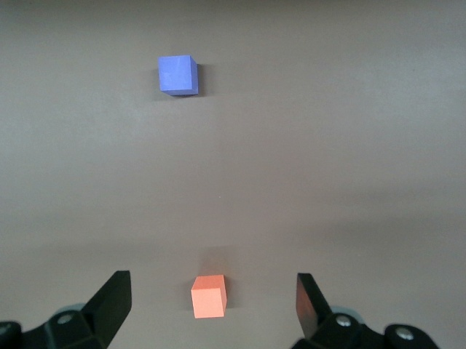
how should the end effector move to reach the orange block at (207, 291), relative to itself
(Unit: centimetres) left: 4.0 cm, then down: 21.9 cm, then forward: 38.0 cm
how should the end effector move to reach the blue block at (177, 69), relative to itself
(Unit: centimetres) left: 8.9 cm, then up: 21.0 cm, then forward: 37.0 cm
